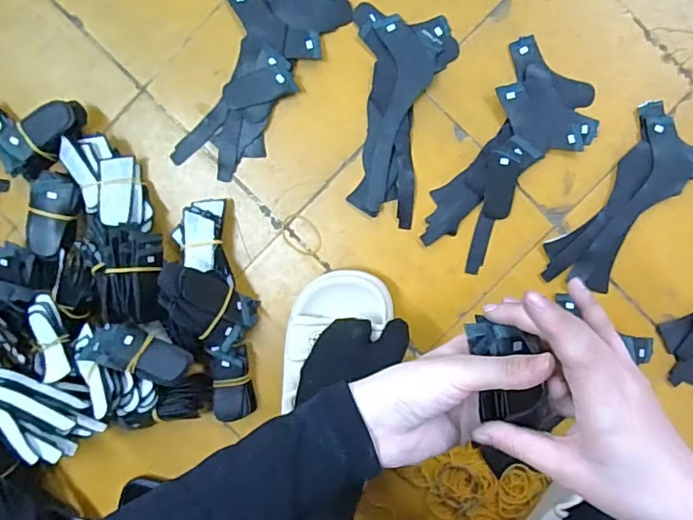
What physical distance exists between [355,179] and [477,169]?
0.125 meters

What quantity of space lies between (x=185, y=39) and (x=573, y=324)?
48.4 cm

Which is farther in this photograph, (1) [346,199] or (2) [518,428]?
(1) [346,199]

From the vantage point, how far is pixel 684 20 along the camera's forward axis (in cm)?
46.7

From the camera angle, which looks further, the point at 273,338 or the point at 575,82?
the point at 273,338

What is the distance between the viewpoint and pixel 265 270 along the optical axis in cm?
56.4

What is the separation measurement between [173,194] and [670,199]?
0.513 meters

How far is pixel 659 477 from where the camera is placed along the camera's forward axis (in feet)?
0.803

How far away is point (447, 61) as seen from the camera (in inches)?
19.98

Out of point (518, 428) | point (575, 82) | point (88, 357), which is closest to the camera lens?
point (518, 428)

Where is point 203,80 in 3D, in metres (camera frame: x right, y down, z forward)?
(-0.140, -0.181, 0.549)

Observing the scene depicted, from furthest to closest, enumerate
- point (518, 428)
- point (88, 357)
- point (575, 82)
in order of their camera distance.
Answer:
point (88, 357) > point (575, 82) > point (518, 428)

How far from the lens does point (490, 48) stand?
19.70 inches

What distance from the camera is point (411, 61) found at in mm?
507

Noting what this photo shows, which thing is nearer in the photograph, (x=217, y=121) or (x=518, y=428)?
(x=518, y=428)

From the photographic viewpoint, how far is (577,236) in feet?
1.644

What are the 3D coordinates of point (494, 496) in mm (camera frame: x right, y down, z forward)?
(162, 257, 540)

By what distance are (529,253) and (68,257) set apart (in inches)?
18.30

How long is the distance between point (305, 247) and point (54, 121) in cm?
26.2

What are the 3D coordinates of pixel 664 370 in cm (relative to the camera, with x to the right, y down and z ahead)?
(33.7, 11.8, 50.1)

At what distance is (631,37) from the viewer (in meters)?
0.477

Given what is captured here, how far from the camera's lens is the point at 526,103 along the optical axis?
0.494 meters

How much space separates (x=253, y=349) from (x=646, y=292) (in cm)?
42.2
